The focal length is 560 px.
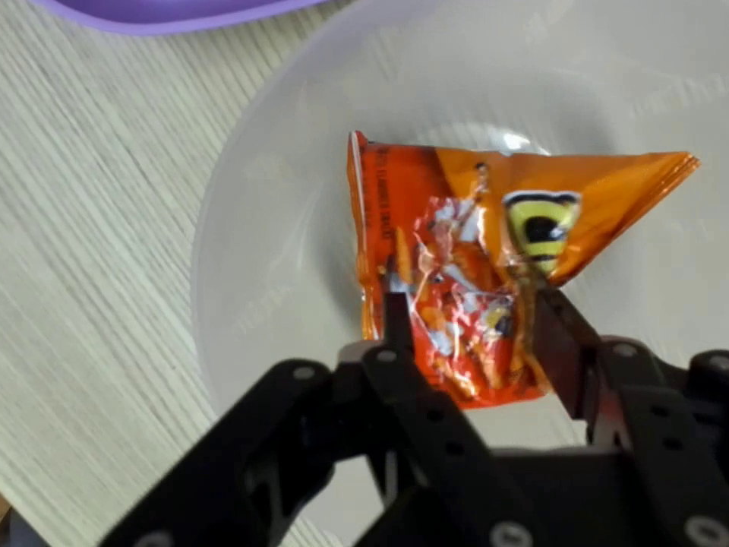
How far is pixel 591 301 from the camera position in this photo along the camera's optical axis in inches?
10.03

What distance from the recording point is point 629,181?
0.164 metres

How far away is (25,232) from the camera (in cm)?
24.0

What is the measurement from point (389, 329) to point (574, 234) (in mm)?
67

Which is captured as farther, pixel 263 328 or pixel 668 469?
pixel 263 328

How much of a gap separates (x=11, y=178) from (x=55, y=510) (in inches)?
6.44

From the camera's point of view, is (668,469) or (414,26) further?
(414,26)

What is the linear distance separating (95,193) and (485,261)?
167 millimetres

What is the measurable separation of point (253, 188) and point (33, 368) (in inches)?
5.34

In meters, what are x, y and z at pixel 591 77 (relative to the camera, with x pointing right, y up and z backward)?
(0.094, 0.082, -0.230)

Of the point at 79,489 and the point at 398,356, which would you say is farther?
the point at 79,489

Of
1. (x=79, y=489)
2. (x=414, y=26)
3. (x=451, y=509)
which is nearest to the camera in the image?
(x=451, y=509)

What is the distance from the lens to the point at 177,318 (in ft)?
0.833

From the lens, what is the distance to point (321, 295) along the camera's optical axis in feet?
0.803

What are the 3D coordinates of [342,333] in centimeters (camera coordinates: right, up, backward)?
(-1.0, -2.7, -24.8)

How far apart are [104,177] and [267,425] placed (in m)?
0.176

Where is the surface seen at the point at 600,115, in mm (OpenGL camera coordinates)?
(100, 67, -235)

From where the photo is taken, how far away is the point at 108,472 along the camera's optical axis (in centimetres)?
27.4

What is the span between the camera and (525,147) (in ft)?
0.782

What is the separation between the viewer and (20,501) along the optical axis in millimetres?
276

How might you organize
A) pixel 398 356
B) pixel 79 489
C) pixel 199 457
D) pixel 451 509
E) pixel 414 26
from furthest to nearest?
pixel 79 489 > pixel 414 26 > pixel 398 356 > pixel 199 457 > pixel 451 509

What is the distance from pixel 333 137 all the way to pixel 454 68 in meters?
0.057

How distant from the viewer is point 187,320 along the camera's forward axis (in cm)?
25.4
